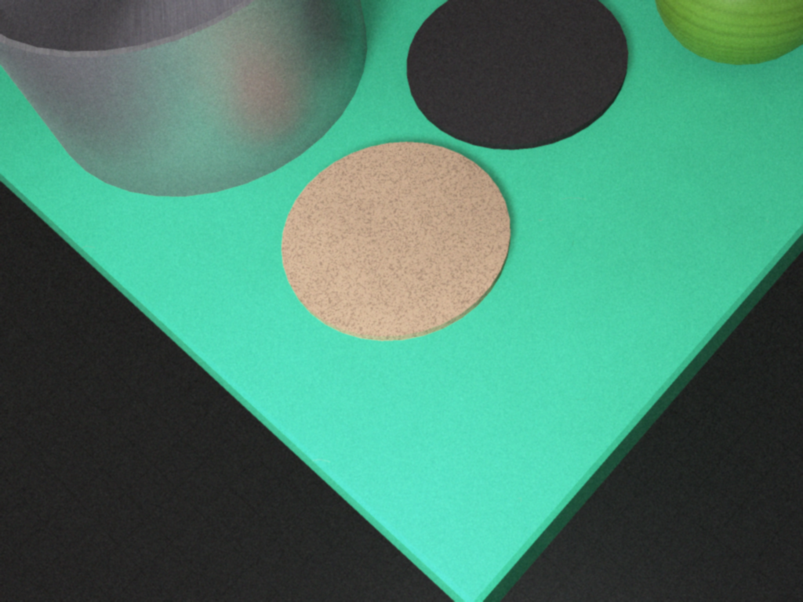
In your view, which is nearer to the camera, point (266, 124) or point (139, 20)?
point (266, 124)

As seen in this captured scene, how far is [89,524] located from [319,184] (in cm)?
95.7

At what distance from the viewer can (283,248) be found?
1.382ft

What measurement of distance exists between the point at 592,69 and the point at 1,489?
3.647 feet

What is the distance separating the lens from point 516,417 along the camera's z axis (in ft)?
1.221

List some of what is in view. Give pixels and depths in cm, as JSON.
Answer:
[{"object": "coaster", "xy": [396, 241], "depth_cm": 41.5}]

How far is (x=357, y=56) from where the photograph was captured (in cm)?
45.8

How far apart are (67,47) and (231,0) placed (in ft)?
0.292

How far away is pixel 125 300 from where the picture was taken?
1.415m

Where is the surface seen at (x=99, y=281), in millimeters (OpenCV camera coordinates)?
(-450, -29, 1438)

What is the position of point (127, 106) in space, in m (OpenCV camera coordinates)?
(-0.111, -0.079, 0.391)

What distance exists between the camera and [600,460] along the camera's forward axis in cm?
36.0

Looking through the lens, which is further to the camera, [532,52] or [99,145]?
[532,52]

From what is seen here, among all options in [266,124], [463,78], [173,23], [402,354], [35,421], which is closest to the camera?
[402,354]

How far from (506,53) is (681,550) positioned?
32.94 inches

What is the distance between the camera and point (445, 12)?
477 mm

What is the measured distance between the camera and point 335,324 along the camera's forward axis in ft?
1.308

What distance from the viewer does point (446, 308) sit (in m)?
0.395
